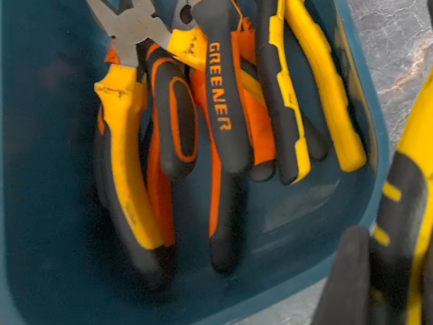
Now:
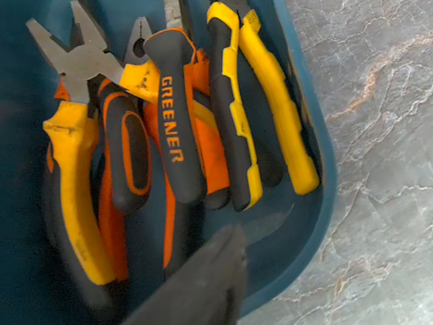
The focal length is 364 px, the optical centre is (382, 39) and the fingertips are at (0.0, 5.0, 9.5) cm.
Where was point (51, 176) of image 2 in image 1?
[102, 138]
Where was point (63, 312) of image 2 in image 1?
[112, 275]
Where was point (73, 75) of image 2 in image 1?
[123, 38]
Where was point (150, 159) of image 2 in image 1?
[196, 126]
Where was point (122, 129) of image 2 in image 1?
[169, 95]
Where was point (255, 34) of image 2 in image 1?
[301, 4]
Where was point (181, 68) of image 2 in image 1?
[229, 34]
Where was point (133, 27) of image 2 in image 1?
out of view
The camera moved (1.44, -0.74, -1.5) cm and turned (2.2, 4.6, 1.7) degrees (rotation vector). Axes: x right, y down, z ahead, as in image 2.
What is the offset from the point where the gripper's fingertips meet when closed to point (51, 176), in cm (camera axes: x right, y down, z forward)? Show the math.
In image 1: (102, 138)
Lens distortion: small
Without the rotation = (102, 138) rotated by (-2.2, -4.6, -1.7) degrees = (52, 170)
Shift in y = 170 − 176 = -6 px, too small to triangulate
Depth by eye ≈ 19.6 cm
Right of the camera ≈ -17.9 cm
Down from the camera ≈ 6.9 cm
Offset = (right, down, depth) − fingertips = (-17.9, 6.9, 19.6) − (0.0, 5.0, 9.5) = (-17.9, 1.9, 10.1) cm
Would the fingertips close on that exact spot? no
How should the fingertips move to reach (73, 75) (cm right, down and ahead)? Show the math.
In image 1: (123, 38)
Lens distortion: small, but non-square pixels can throw off triangulation
Depth by eye ≈ 20.2 cm
Right of the camera = (x − centre x) × depth / focal length = (73 − 382) × 20.2 / 364 = -17.1 cm
Down from the camera = (y − centre y) × depth / focal length = (75 − 39) × 20.2 / 364 = 2.0 cm
Offset = (right, down, depth) − fingertips = (-17.1, 2.0, 20.2) − (0.0, 5.0, 9.5) = (-17.1, -3.0, 10.7) cm
Would the fingertips close on that exact spot? no
